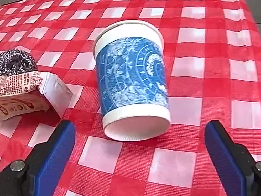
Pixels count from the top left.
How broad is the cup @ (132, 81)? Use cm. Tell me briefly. Something like 5.6cm.
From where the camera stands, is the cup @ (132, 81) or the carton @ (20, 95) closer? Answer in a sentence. I'd say the cup.
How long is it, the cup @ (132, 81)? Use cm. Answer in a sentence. It measures roughly 10.5cm.
